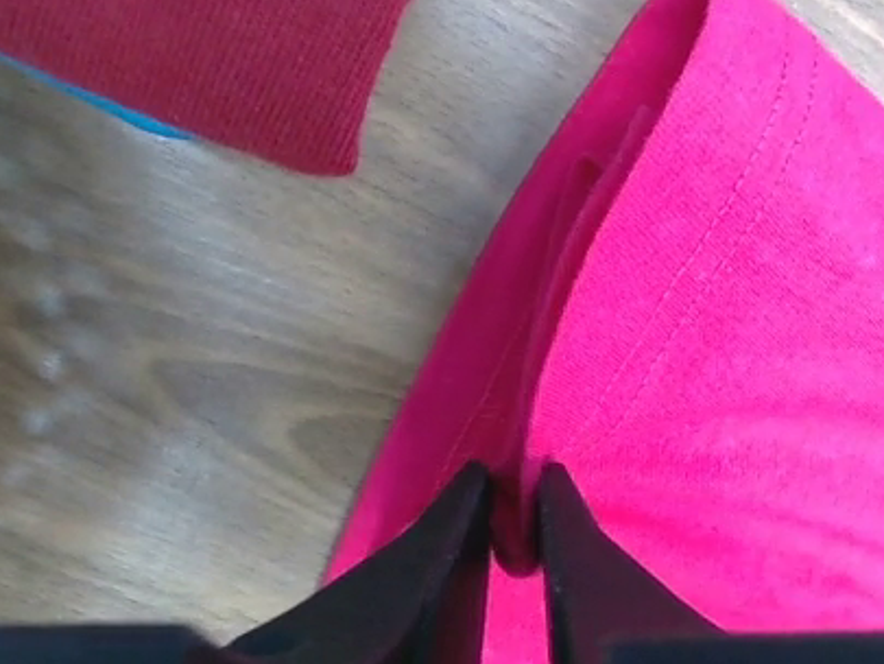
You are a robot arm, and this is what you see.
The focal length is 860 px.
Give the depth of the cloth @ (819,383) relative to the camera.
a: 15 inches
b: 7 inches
b
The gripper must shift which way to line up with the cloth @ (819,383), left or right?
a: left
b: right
b
